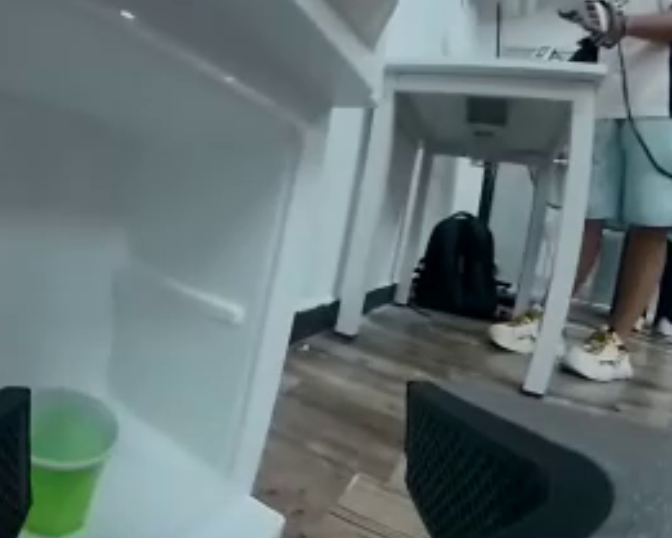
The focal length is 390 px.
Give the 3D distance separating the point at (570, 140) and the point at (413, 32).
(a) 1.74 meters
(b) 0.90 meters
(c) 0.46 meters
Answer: b
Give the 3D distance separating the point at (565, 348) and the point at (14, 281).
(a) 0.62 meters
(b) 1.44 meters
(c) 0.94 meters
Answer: b
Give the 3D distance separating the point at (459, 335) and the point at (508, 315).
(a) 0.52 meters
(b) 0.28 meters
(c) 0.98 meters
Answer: a
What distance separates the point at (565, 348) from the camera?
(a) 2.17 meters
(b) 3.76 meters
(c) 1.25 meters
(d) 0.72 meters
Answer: c
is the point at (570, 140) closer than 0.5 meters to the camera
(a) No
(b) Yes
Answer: a
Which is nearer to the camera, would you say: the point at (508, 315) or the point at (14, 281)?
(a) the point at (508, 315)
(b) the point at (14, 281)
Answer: b
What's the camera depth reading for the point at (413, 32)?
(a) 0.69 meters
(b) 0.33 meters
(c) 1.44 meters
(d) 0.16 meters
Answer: c
